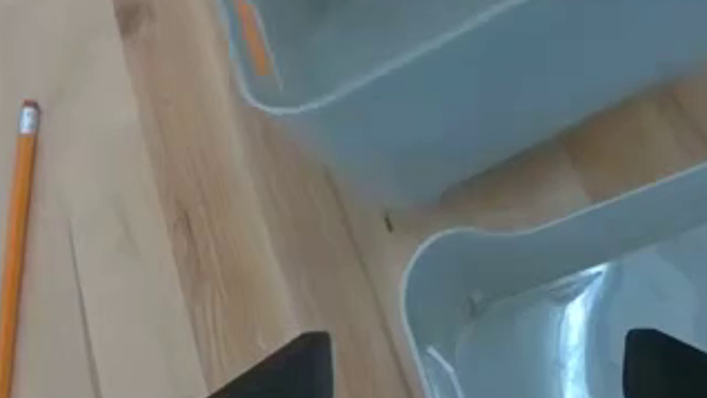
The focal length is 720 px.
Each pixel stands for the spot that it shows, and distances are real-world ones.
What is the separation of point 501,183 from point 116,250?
0.173m

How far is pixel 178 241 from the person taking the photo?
12.86 inches

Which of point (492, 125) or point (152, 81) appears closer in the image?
point (492, 125)

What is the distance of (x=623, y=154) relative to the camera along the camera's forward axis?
0.299 m

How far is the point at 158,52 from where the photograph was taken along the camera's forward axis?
0.371 meters

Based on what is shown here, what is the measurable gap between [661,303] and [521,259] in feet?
0.207

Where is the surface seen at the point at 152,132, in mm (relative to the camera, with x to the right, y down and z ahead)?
(-94, -31, 353)

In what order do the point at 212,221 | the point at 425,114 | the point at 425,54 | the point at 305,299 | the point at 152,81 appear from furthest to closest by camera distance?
the point at 152,81
the point at 212,221
the point at 305,299
the point at 425,114
the point at 425,54

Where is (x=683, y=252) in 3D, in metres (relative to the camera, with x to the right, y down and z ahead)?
(0.129, 0.021, 0.272)

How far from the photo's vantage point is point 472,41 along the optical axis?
0.217m

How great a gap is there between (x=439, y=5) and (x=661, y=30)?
0.125 meters

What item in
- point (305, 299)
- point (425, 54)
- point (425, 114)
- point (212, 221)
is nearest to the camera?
point (425, 54)

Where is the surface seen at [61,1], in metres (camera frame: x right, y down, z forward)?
(-0.153, -0.104, 0.398)

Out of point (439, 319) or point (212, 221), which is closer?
point (439, 319)

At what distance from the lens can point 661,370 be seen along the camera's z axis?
8.8 centimetres

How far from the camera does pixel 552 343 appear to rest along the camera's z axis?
271mm

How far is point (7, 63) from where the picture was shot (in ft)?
1.276

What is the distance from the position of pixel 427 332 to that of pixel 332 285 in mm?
75

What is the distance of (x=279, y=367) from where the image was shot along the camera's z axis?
0.300 ft

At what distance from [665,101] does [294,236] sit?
17.1cm

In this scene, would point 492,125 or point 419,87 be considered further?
point 492,125

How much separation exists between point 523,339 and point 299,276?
0.319 feet

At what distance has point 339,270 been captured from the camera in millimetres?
305
